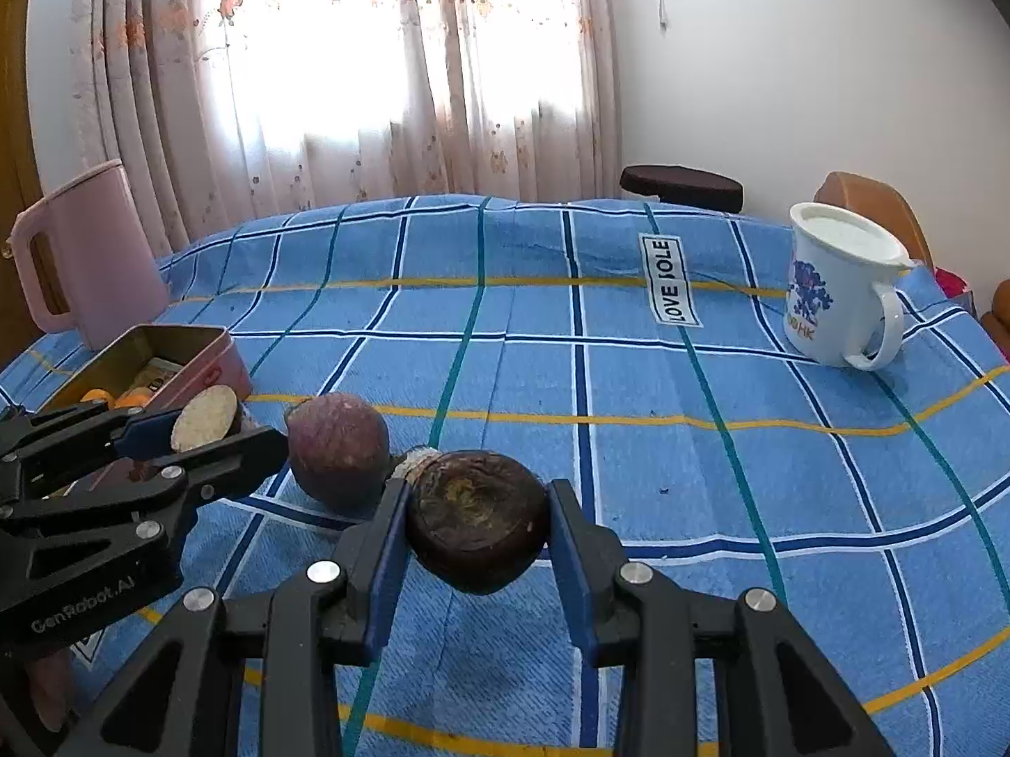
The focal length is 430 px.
Input: Taking min over x of the image's centre point and the blue checked cloth at 735,461, which would be picked, the object or the centre?
Output: The centre.
Input: If the hand sits mid-frame, which side of it, right or left, has more room to spare because of the blue checked cloth at 735,461?
Output: Left.
